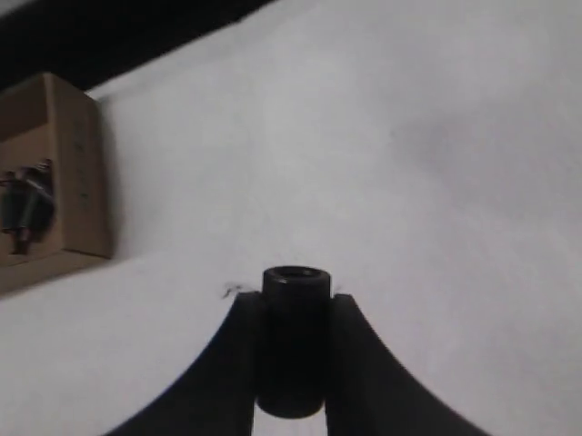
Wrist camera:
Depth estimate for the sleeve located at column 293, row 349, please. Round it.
It's about 10 cm away.
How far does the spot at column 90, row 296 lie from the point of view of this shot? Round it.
About 39 cm from the camera.
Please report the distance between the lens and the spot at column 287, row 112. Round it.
37 cm from the camera.
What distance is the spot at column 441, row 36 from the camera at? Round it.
It's 34 cm away.
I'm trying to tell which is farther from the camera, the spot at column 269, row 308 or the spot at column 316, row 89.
The spot at column 316, row 89 is deeper.
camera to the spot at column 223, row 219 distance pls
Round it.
That's 37 cm.
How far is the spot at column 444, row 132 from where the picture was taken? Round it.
Approximately 32 cm.
